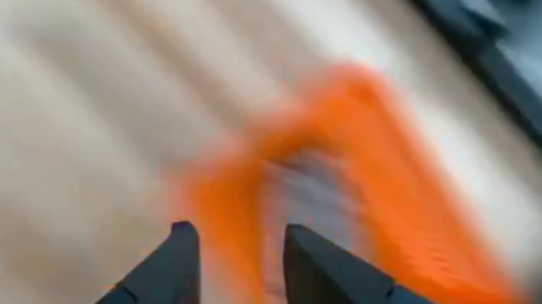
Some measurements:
- Euclidean the spot at x=252, y=220–the orange tray seen at x=413, y=222: 8.8 cm
- the spot at x=125, y=55 to the spot at x=534, y=181 dist: 27.6 cm
- the spot at x=113, y=128 depth: 23.7 cm
- the orange tray seen at x=413, y=222 distance to camera: 27.0 cm
- depth of the spot at x=125, y=55: 24.2 cm
- distance from camera to the spot at x=416, y=67: 31.0 cm
- point-to-point distance the spot at x=84, y=52–the spot at x=113, y=128: 4.2 cm
